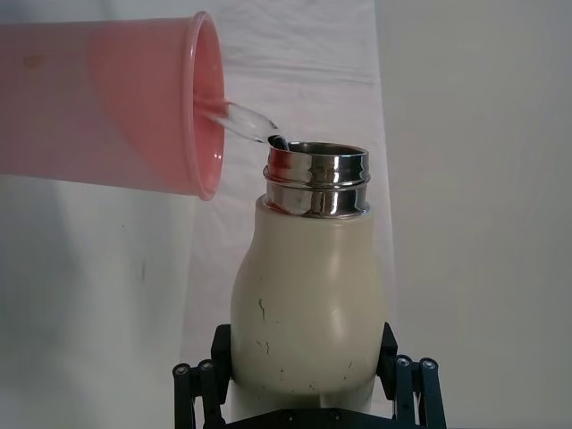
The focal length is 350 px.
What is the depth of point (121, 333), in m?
0.254
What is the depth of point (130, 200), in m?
0.266
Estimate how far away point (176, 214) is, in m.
0.391
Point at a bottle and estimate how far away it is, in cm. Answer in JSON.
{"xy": [308, 317], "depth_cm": 13.4}
